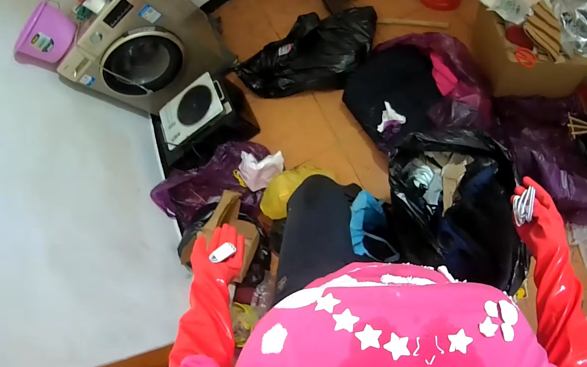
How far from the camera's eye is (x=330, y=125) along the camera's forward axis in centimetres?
149.7

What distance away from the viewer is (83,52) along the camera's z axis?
116.3cm

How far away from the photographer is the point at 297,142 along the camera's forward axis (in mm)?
1558

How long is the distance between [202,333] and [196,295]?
0.089m

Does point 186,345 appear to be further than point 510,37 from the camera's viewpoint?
No

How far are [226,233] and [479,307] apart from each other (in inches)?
22.52

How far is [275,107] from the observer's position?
1.667 meters

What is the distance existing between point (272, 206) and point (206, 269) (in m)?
0.760

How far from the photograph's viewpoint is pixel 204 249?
0.642 meters

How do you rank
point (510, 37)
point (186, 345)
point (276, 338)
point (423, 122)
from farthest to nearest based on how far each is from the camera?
point (423, 122), point (510, 37), point (186, 345), point (276, 338)

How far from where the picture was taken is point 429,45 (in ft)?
3.802

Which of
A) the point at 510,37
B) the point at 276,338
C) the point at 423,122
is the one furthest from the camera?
the point at 423,122

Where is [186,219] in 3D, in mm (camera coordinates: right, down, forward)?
(-645, 208, 1757)

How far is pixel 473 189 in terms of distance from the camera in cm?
73.3

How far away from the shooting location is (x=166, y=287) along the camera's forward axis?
1.363 metres

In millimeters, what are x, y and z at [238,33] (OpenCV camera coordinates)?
(-369, -1019, 1878)

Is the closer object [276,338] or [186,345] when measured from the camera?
[276,338]

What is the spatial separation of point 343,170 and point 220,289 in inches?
40.29

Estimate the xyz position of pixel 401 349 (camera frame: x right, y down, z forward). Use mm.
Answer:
(86, 129, 206)

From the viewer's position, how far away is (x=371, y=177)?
4.727ft

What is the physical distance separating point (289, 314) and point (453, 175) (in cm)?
79.1

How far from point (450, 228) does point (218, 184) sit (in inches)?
50.47
